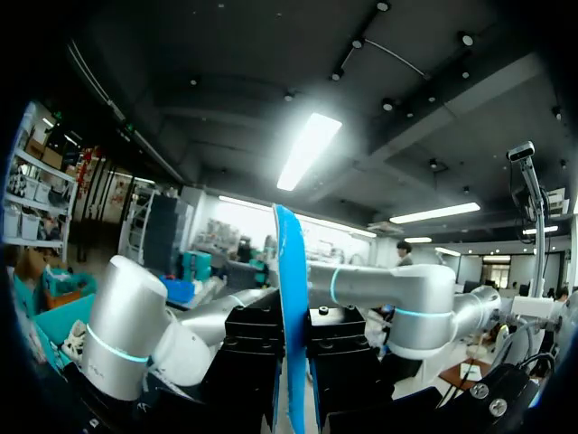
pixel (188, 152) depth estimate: 3.8 m
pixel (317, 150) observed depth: 2.2 m
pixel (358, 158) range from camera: 2.6 m
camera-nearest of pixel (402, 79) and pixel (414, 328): pixel (414, 328)
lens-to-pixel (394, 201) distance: 3.8 m
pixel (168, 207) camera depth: 1.5 m
